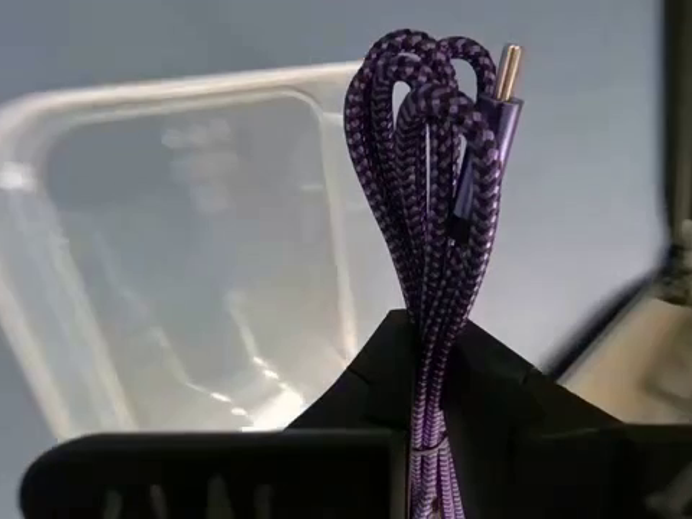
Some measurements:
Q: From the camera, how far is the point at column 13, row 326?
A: 183 millimetres.
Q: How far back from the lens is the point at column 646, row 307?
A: 442 millimetres.
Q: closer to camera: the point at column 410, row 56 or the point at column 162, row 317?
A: The point at column 410, row 56.
